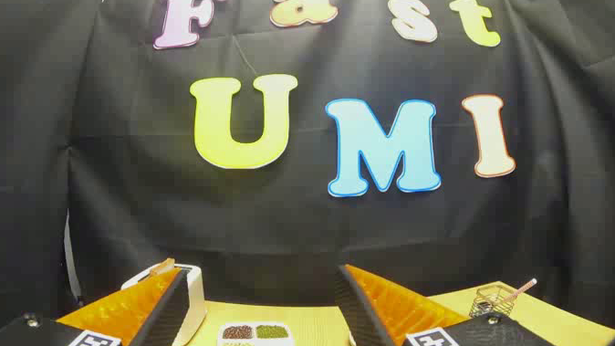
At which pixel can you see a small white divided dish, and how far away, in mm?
[255,340], 508 mm

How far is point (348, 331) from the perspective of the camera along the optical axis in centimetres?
56.5

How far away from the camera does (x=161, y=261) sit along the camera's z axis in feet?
2.429

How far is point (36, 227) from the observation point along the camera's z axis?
0.586 meters

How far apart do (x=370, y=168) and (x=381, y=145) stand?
0.079 meters

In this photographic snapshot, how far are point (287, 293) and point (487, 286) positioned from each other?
22.27 inches

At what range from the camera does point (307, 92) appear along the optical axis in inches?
31.84

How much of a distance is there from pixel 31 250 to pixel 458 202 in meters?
1.255

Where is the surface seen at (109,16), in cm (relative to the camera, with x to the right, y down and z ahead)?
(-73.7, -68.6, 80.7)

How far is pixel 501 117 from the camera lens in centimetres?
82.9

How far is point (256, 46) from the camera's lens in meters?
0.819

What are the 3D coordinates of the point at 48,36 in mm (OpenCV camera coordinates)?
(-825, -506, 593)

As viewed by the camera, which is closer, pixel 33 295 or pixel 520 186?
pixel 33 295

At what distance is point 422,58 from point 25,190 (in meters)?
1.287

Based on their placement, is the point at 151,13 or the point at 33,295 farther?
the point at 151,13

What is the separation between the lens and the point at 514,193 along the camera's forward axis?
0.805 meters

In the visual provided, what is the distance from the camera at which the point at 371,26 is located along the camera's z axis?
2.776ft
